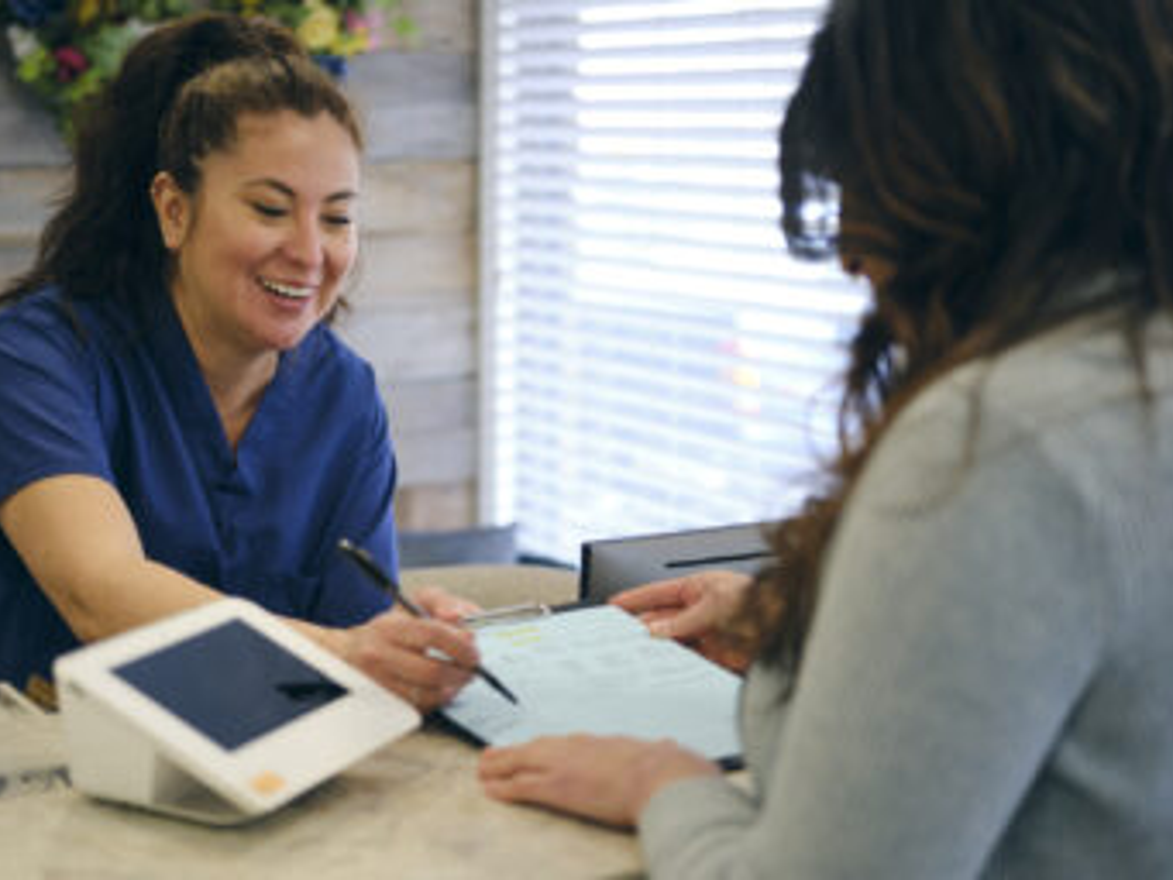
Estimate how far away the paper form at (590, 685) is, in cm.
147.9
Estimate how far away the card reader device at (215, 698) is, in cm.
121.9
